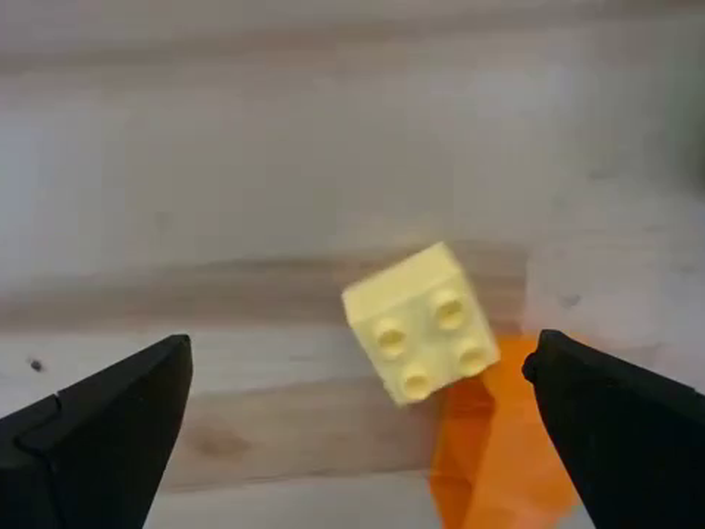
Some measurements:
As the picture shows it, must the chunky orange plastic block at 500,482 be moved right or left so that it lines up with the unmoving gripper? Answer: Left
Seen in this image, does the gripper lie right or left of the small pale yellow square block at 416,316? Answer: Left
